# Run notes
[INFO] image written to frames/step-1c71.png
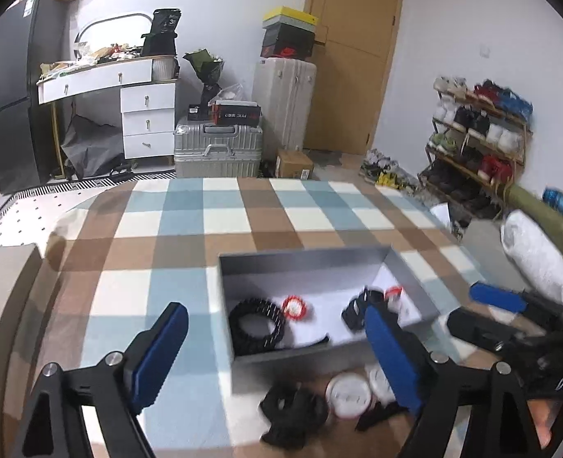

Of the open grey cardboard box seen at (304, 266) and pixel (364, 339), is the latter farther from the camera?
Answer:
no
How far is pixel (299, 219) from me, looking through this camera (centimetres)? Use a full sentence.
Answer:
The depth at pixel (299, 219) is 38.7 centimeters.
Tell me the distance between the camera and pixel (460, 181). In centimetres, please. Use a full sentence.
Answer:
Looking through the camera, pixel (460, 181) is about 131.6 centimeters away.
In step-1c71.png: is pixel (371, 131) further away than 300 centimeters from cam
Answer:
no
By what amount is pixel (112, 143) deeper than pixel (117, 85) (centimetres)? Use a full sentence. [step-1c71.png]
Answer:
With pixel (117, 85) set to zero depth, pixel (112, 143) sits at 28.7 centimeters.
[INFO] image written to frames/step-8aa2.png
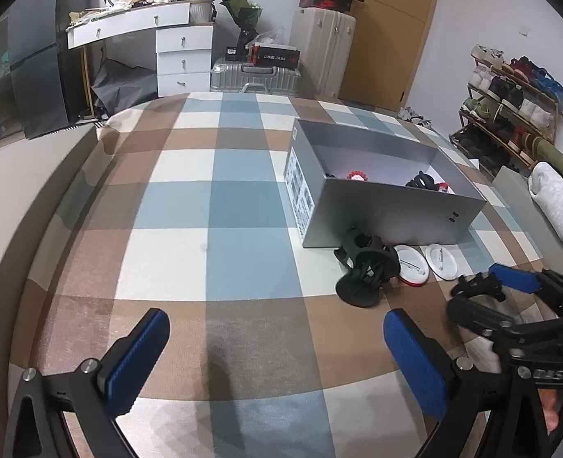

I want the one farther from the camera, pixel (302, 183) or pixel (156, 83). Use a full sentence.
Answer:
Checking pixel (302, 183) against pixel (156, 83), the farther from the camera turns out to be pixel (156, 83).
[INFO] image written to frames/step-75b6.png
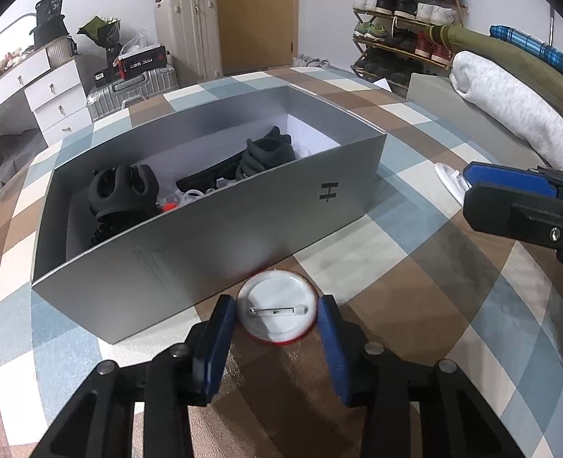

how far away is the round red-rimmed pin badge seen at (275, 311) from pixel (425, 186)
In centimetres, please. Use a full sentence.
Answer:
The segment joining pixel (425, 186) and the round red-rimmed pin badge seen at (275, 311) has a length of 17.4 centimeters.
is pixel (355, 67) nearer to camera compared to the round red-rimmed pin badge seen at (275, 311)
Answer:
no
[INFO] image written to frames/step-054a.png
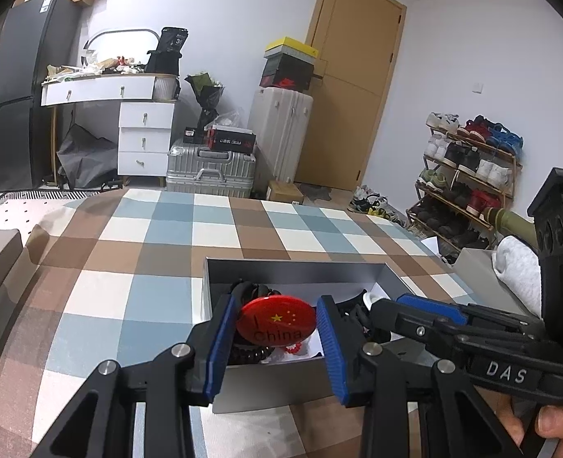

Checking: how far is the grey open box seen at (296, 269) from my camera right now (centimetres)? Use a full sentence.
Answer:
The grey open box seen at (296, 269) is at a depth of 21.4 centimeters.
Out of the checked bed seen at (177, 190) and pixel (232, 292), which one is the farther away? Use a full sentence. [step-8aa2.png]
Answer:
Of the checked bed seen at (177, 190) and pixel (232, 292), the one farther from the camera is the checked bed seen at (177, 190).
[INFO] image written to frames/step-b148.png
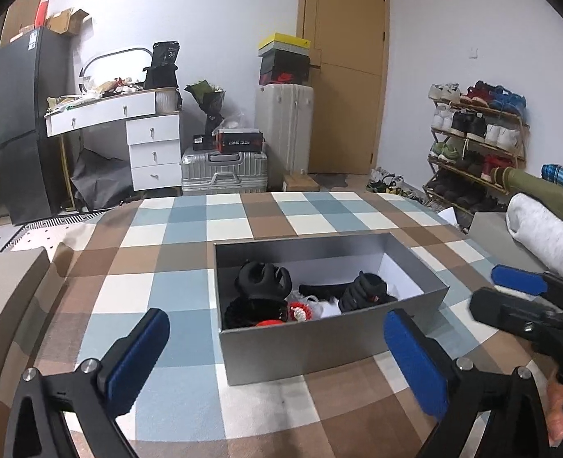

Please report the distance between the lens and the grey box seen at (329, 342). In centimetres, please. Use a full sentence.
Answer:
Relative to the camera, the grey box seen at (329, 342) sits at a depth of 15.4 centimeters.
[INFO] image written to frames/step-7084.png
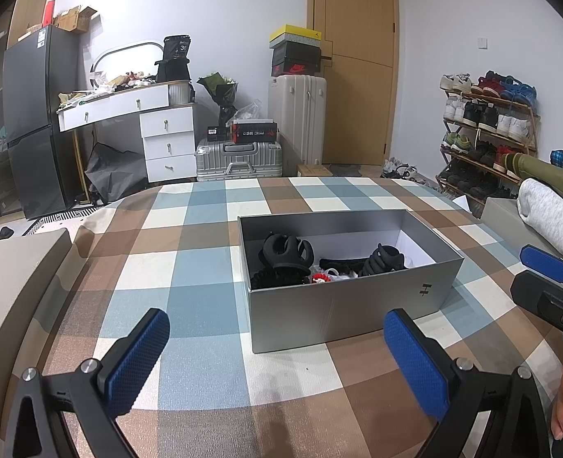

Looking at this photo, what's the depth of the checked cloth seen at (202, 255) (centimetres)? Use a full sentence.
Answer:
The checked cloth seen at (202, 255) has a depth from the camera of 27.3 centimeters.
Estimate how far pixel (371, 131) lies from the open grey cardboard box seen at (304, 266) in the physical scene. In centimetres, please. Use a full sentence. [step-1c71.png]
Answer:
Taking depth into account, the open grey cardboard box seen at (304, 266) and pixel (371, 131) are 239.5 centimeters apart.
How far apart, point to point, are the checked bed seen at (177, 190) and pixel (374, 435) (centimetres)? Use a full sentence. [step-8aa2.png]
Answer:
The segment joining the checked bed seen at (177, 190) and pixel (374, 435) has a length of 24.3 centimeters.
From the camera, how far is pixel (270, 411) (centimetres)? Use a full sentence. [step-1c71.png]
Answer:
The distance from the camera to pixel (270, 411) is 13.5 centimeters.
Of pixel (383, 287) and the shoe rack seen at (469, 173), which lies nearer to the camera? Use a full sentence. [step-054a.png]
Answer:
Looking at pixel (383, 287) and the shoe rack seen at (469, 173), what sits nearer the lens is pixel (383, 287).
